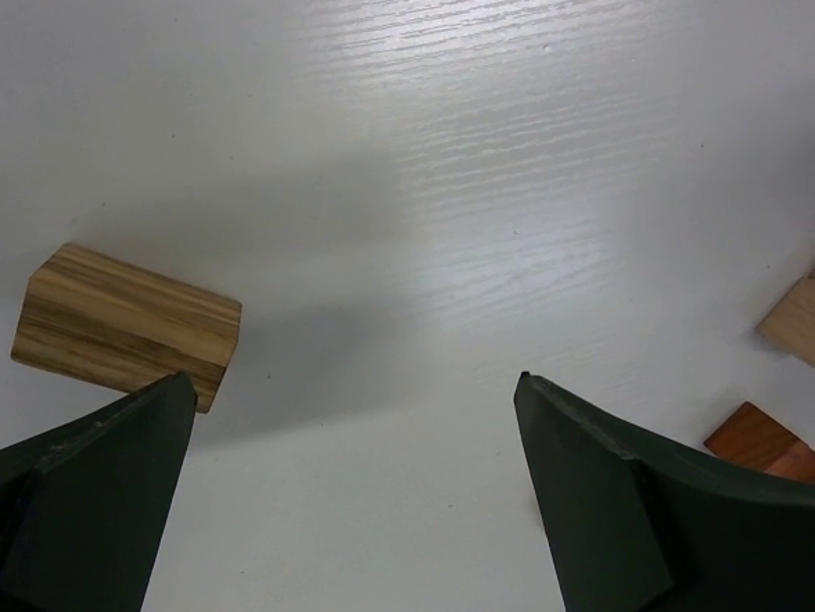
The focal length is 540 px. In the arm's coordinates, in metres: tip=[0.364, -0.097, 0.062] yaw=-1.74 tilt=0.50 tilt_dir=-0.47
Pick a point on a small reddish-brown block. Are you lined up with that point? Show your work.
Small reddish-brown block: at (751, 442)
Going straight down, the gripper lands at: (333, 311)
Error right in the picture ~ 0.190 m
Error up in the picture ~ -0.074 m
Picture right, in the arm's axes = (cos(yaw), sin(yaw)) = (cos(-1.74), sin(-1.74)) = (-0.168, -0.986)
Picture up, in the arm's axes = (-sin(yaw), cos(yaw)) = (0.986, -0.168)
Move = error right * picture right + error up * picture up = 0.190 * (-0.168, -0.986) + (-0.074) * (0.986, -0.168) = (-0.105, -0.175) m
Target = tip + move = (0.364, -0.097) + (-0.105, -0.175) = (0.259, -0.272) m
Length of the move = sqrt((-0.105)**2 + (-0.175)**2) = 0.204 m
Lined up (within 0.02 m)? 0.204 >= 0.02, so no
